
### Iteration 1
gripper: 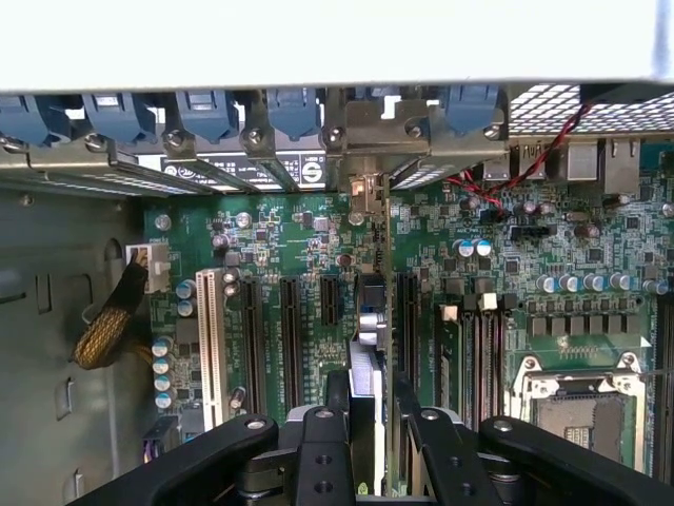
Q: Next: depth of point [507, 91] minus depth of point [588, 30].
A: 3.5 cm
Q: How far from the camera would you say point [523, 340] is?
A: 22.4 cm
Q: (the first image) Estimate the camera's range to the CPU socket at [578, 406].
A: 22.5 cm

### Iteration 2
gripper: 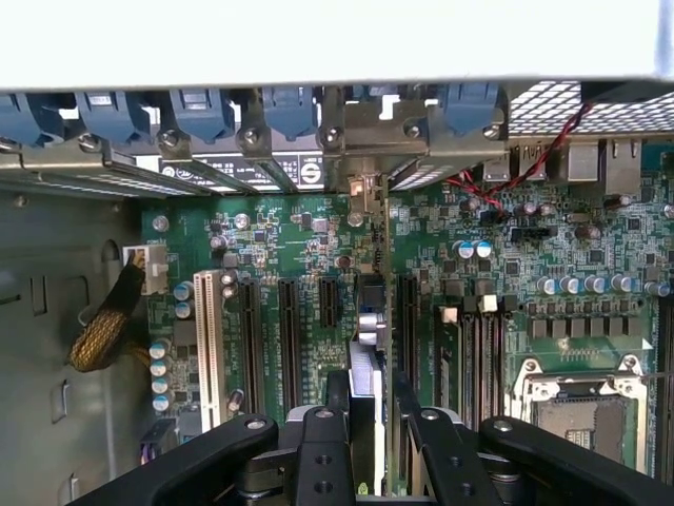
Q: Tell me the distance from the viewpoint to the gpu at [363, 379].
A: 12.9 cm
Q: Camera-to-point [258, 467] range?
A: 9.4 cm
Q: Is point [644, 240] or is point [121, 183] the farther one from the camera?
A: point [644, 240]
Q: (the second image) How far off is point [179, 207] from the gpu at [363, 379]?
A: 13.8 cm
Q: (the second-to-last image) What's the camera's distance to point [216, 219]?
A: 21.5 cm
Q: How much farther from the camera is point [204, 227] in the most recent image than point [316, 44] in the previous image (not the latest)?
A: 15.1 cm
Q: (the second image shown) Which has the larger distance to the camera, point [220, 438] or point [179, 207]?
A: point [179, 207]
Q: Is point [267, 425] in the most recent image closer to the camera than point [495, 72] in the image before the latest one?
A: nope
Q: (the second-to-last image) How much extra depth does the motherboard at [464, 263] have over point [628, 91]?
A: 13.9 cm
